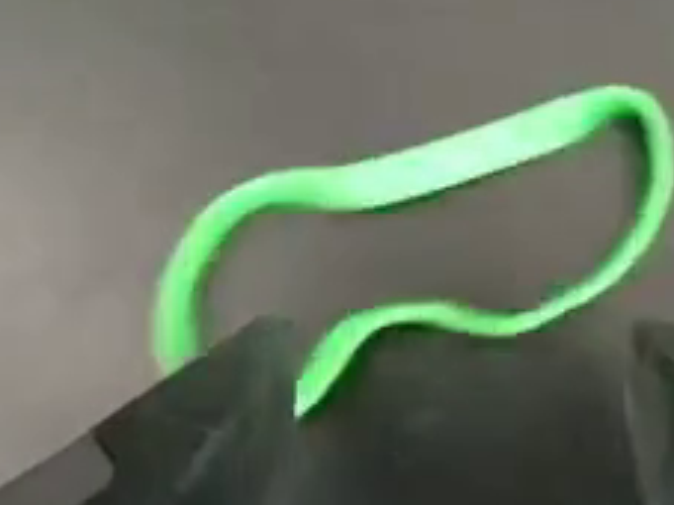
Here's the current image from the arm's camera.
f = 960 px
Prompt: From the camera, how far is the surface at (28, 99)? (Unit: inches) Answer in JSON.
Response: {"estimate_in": 5.6}

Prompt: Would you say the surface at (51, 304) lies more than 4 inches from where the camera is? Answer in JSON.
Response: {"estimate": true}

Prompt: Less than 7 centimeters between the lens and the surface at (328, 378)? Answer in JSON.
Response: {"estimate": false}

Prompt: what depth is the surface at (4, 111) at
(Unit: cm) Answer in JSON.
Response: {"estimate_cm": 14.3}

